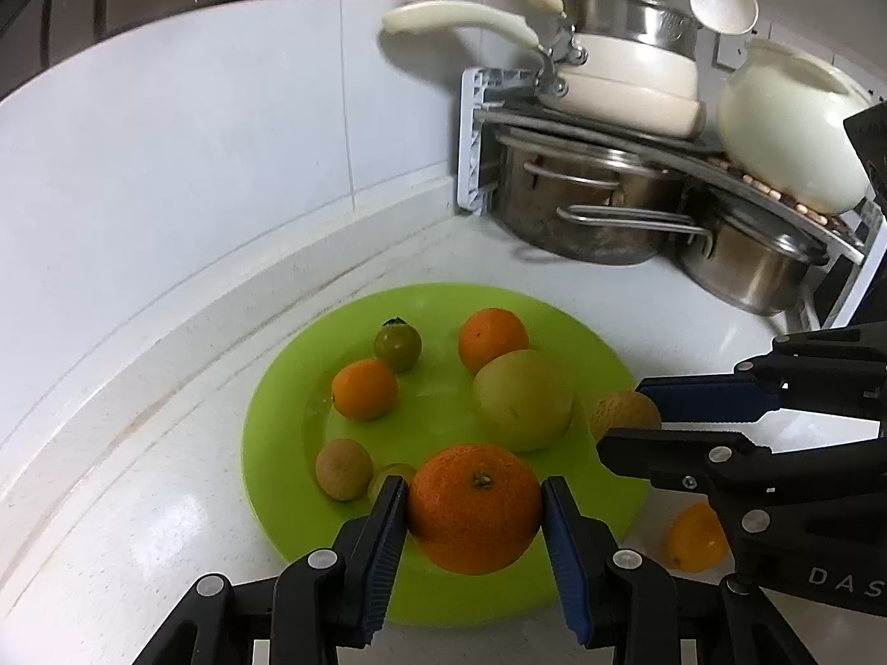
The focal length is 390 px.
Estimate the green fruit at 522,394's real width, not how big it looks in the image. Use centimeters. My estimate is 4.5 cm.
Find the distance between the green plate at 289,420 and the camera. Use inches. About 7.7 in from the camera.
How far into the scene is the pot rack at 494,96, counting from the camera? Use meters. Close to 0.315 m.
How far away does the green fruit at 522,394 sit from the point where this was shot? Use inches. The camera is 6.9 in from the green fruit at 522,394.
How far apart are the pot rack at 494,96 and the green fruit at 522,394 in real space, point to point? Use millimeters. My estimate is 328 mm.
